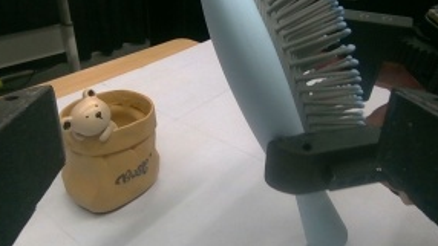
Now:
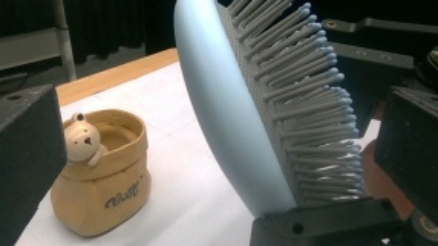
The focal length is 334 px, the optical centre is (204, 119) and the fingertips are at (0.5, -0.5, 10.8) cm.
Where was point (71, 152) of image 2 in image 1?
[82, 125]
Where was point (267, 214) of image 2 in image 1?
[279, 137]
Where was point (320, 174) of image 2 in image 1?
[327, 110]
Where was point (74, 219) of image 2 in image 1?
[85, 195]
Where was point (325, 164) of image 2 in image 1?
[331, 104]
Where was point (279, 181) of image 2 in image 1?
[292, 113]
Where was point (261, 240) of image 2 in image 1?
[274, 163]
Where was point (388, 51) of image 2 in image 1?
[389, 13]
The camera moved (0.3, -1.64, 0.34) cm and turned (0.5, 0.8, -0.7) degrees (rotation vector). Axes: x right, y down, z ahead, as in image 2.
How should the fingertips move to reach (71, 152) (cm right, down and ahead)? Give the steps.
Same point in image 1: (82, 125)
Lens distortion: small
With the camera's turn undone = (82, 125) rotated by (-0.5, -0.8, 0.7) degrees = (77, 126)
Parallax in y = 126 - 152 = -26 px
Pixels from centre = 126 - 119 = 7 px
Depth = (focal length × move down - pixels from centre × move ahead) / parallax = (334 × (-1.64) - 7 × 0.34) / (-26) = (-547.76 - 2.38) / (-26) = -550.14 / (-26) = 21.2 cm
Right of the camera = (x - centre x) × depth / focal length = (71 - 204) × 21.2 / 334 = -8.4 cm
Down from the camera = (y - centre y) × depth / focal length = (152 - 119) × 21.2 / 334 = 2.1 cm
Offset = (right, down, depth) - fingertips = (-8.4, 2.1, 21.2) - (0.5, -0.5, 10.8) = (-8.9, 2.6, 10.4) cm
If I closed now, would that point be between the fingertips? no
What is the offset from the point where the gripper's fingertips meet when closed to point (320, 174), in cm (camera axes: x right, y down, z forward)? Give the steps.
Same point in image 1: (327, 110)
Lens distortion: small
With the camera's turn undone = (327, 110) rotated by (-0.5, -0.8, 0.7) degrees = (322, 114)
Parallax in y = 114 - 174 = -60 px
Pixels from centre = 114 - 119 = -5 px
Depth = (focal length × move down - pixels from centre × move ahead) / parallax = (334 × (-1.64) - (-5) × 0.34) / (-60) = (-547.76 - (-1.7)) / (-60) = -546.06 / (-60) = 9.1 cm
Right of the camera = (x - centre x) × depth / focal length = (320 - 204) × 9.1 / 334 = 3.2 cm
Down from the camera = (y - centre y) × depth / focal length = (174 - 119) × 9.1 / 334 = 1.5 cm
Offset = (right, down, depth) - fingertips = (3.2, 1.5, 9.1) - (0.5, -0.5, 10.8) = (2.7, 2.0, -1.7) cm
If I closed now, would that point be between the fingertips? maybe
